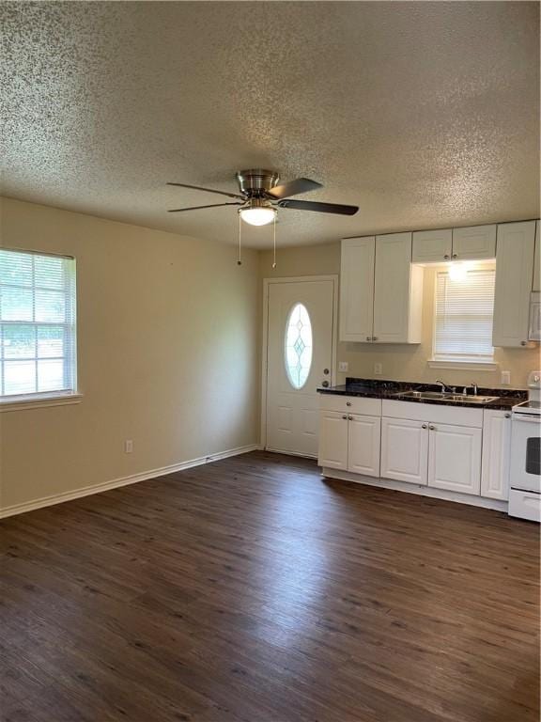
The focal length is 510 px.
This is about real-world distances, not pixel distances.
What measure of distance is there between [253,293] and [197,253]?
1.07m

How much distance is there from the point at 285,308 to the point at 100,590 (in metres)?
4.07

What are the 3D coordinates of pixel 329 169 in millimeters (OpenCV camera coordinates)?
(362, -1179, 3146)

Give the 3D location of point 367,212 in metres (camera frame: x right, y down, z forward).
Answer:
(0.81, -1.23, 4.23)

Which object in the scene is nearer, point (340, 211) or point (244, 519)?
point (340, 211)

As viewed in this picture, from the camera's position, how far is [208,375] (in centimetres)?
585

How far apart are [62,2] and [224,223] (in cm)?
316

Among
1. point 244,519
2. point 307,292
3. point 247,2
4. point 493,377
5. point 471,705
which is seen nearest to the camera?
point 247,2

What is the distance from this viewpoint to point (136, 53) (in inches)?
74.0

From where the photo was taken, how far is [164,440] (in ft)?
17.6

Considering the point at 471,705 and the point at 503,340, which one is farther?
the point at 503,340

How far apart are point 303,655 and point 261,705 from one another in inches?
14.6

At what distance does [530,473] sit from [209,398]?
335 cm

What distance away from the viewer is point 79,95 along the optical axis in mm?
2215

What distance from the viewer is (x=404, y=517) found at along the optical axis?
4156 millimetres

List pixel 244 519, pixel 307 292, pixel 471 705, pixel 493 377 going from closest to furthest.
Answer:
pixel 471 705 → pixel 244 519 → pixel 493 377 → pixel 307 292

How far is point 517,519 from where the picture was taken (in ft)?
13.6

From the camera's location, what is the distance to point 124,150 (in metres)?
2.88

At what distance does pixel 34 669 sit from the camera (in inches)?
87.7

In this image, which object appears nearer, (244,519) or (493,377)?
(244,519)

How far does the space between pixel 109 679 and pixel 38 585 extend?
1.04 metres

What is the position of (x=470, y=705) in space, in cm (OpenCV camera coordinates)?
(80, 138, 205)

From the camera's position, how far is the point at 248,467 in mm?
5645
